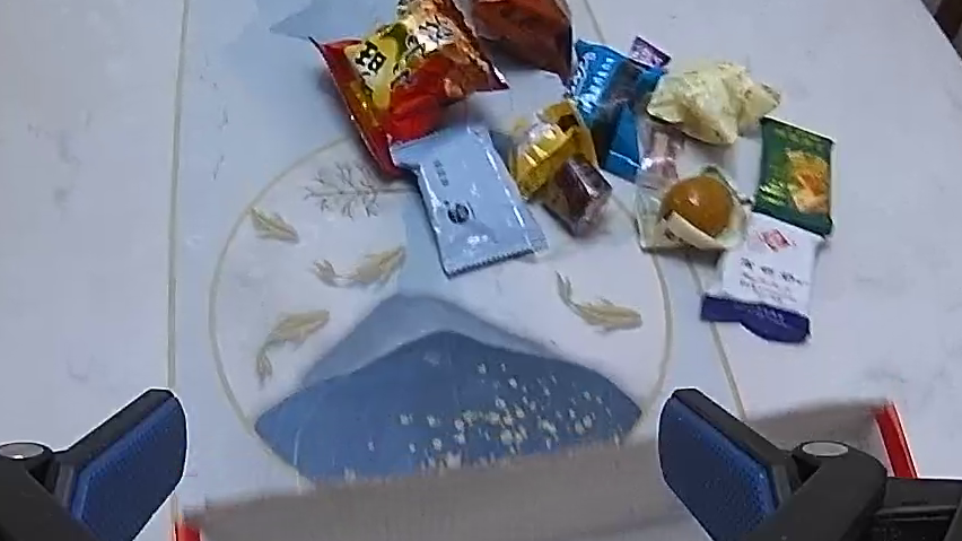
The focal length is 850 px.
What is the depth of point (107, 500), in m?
0.106
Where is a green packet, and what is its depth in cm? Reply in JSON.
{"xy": [796, 171], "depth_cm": 49.3}
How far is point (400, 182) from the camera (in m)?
0.499
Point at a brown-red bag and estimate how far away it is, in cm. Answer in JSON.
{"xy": [510, 0], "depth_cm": 52.1}
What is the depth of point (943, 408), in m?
0.411
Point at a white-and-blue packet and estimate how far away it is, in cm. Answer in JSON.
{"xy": [760, 276], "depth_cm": 44.8}
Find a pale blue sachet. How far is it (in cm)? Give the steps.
Pixel: (471, 203)
Opposite edges: (442, 132), (498, 263)
Apparent size = sqrt((498 - 442)**2 + (263 - 132)**2) = 142 px
Physical size ~ 8.4 cm
Depth = focal length * physical size / apparent size = 850 * 8.4 / 142 = 50.3 cm
